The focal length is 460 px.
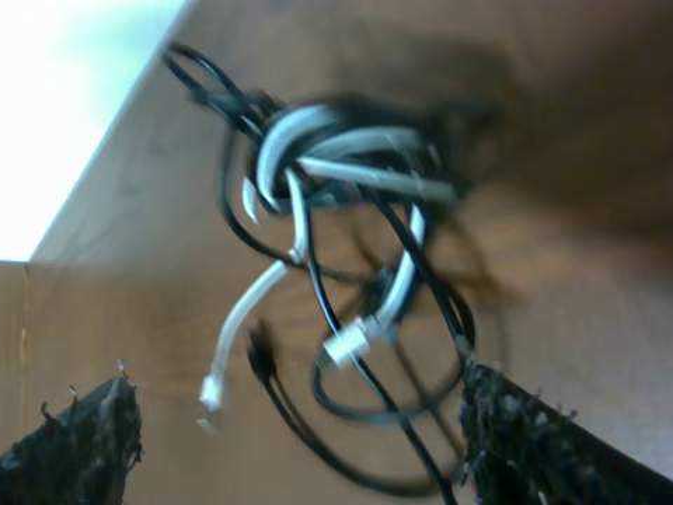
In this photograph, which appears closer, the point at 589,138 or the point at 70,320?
the point at 589,138

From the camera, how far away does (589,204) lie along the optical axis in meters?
0.171

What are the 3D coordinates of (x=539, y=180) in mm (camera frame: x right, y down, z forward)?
(77, -28, 184)

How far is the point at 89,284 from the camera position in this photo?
557mm

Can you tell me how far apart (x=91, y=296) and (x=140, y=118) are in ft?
0.769

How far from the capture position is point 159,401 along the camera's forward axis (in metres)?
0.390

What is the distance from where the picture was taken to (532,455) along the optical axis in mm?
72

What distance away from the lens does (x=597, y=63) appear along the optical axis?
0.172 meters

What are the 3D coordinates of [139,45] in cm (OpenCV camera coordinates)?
(-20.1, -21.1, 44.2)

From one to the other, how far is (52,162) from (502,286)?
2.024 ft

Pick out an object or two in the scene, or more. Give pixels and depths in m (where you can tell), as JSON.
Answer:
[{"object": "black cables", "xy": [223, 84]}, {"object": "small pale plug", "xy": [213, 393], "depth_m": 0.330}, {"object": "white cable", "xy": [325, 147]}]

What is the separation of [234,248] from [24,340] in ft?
2.371

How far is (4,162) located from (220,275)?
44.3cm

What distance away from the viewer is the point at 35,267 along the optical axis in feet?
2.570

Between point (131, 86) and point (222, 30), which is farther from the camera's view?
point (131, 86)

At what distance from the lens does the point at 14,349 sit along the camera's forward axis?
788 millimetres

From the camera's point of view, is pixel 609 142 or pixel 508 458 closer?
pixel 508 458

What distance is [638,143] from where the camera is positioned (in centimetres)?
16.2
